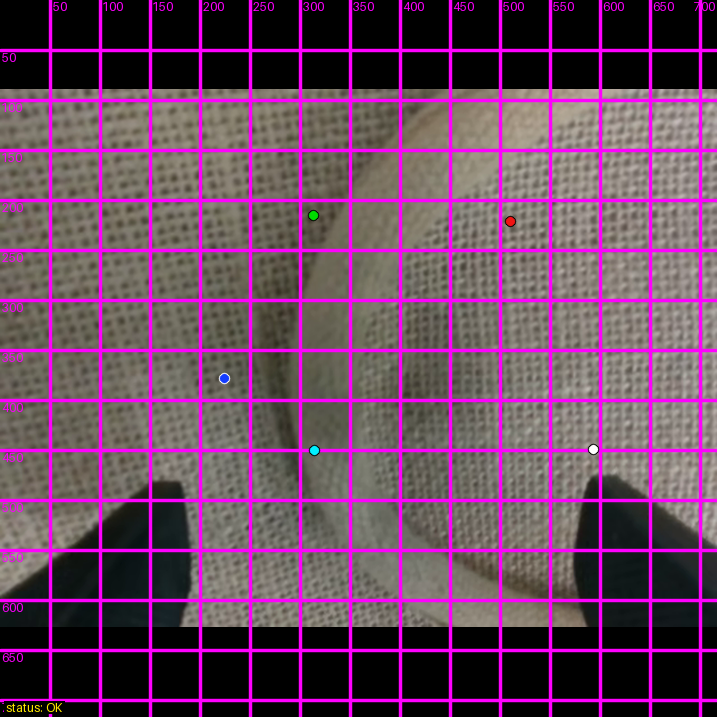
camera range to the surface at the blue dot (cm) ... 14
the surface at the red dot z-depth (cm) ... 13
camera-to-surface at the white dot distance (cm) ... 15
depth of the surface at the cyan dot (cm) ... 14
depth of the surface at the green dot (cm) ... 13
